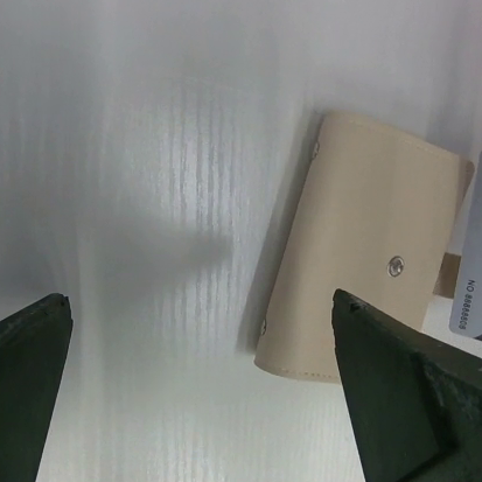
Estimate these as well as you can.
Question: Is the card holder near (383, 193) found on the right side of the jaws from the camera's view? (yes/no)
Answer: Yes

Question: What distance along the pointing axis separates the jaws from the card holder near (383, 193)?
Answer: Something like 0.051m.

